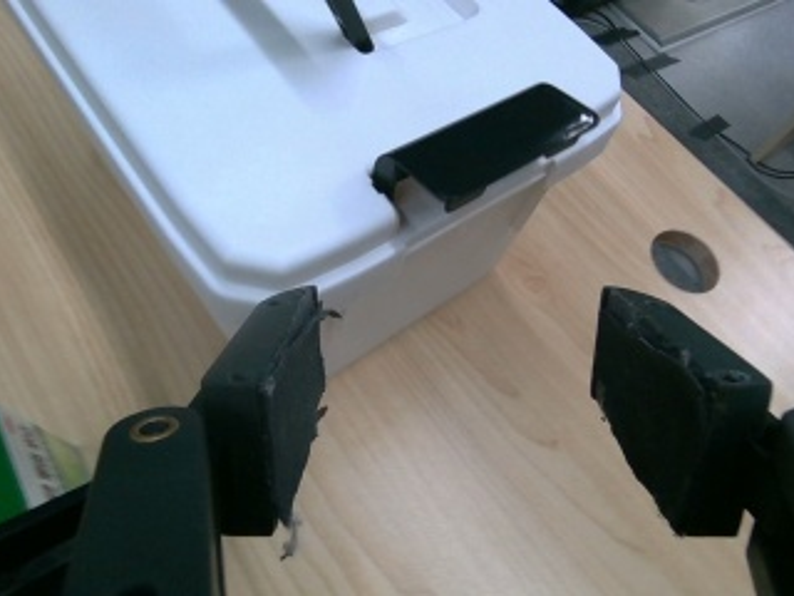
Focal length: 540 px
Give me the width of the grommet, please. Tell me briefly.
Close to 4.8 centimeters.

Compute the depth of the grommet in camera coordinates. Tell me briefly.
Maybe 36.1 centimeters.

